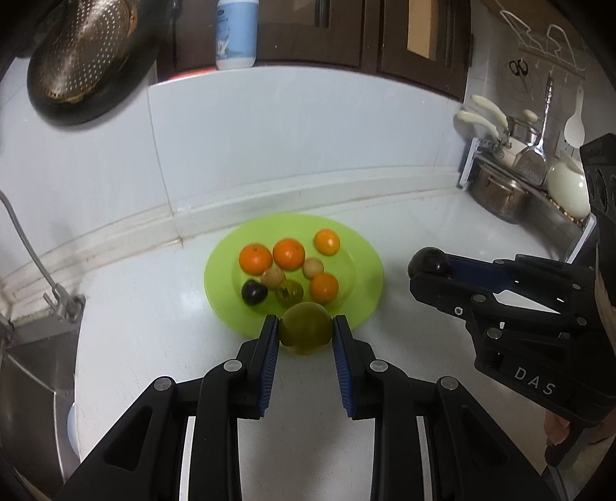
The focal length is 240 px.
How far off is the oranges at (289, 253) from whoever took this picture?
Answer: Around 10.6 inches.
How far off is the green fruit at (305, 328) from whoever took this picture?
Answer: Around 4.2 inches.
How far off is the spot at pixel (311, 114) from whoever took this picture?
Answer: Around 12.1 inches.
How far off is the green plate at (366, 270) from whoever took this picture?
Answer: Around 11.1 inches.
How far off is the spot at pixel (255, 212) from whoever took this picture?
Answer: Around 14.4 inches.
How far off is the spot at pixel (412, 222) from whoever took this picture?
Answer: Around 15.6 inches.
